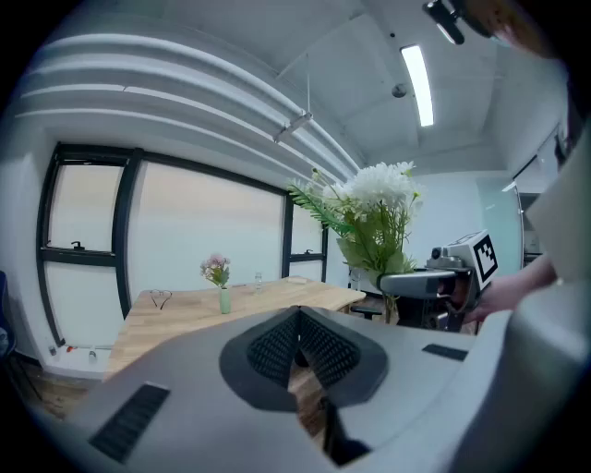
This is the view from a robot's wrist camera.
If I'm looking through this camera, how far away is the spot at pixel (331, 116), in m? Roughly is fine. 1.92
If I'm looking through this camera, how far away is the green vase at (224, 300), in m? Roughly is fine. 0.58
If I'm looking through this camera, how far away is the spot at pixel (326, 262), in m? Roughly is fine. 2.36
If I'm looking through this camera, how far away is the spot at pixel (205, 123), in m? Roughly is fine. 0.79
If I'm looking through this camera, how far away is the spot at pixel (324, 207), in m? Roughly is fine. 0.17
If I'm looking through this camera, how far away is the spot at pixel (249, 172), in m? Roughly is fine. 1.28
